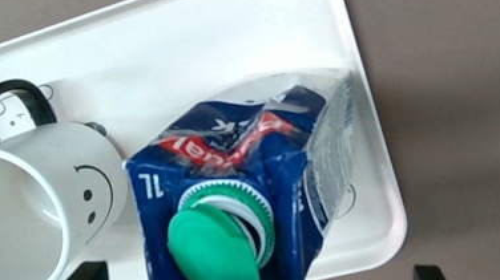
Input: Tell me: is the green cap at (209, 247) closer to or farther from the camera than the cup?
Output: closer
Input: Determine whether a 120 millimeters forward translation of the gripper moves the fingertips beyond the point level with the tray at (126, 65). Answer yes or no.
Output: No
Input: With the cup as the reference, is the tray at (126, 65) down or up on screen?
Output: up
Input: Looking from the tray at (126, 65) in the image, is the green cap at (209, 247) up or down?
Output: down
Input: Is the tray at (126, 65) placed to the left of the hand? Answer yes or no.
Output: Yes
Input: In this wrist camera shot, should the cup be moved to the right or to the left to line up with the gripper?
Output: right
